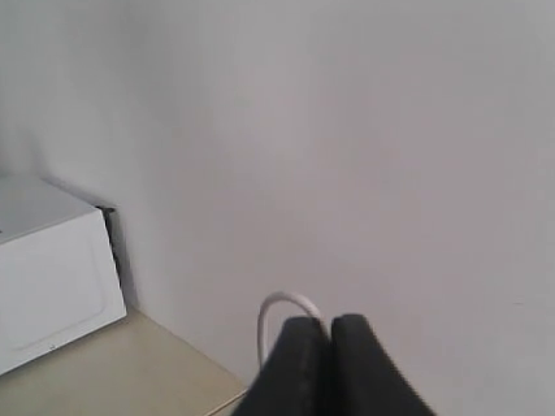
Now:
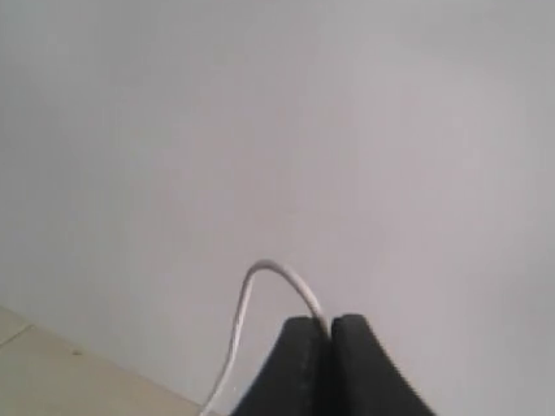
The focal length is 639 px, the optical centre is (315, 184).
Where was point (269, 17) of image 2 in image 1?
[514, 106]
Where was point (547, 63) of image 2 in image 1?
out of view
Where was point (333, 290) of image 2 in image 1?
out of view
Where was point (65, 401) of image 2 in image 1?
out of view
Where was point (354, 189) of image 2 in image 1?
out of view
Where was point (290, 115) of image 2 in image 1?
[532, 204]
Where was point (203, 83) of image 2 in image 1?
[438, 169]
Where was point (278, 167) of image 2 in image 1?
[515, 257]
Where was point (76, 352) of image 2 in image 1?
out of view
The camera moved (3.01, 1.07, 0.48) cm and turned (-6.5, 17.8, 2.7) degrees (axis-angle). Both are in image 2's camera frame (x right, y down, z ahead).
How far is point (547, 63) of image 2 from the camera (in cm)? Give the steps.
Same point in image 1: out of view, so can't triangulate
Depth by eye: about 44.3 cm
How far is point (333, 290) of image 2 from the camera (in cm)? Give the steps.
Same point in image 1: out of view, so can't triangulate
Depth by eye: about 64.7 cm
